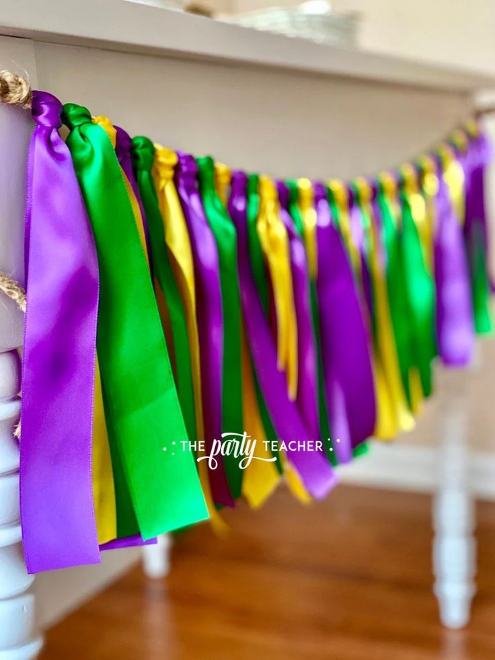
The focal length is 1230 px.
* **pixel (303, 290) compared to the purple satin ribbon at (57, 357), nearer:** The purple satin ribbon at (57, 357)
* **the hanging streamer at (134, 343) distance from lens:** 0.78 m
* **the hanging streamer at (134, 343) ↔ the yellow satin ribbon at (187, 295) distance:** 0.08 m
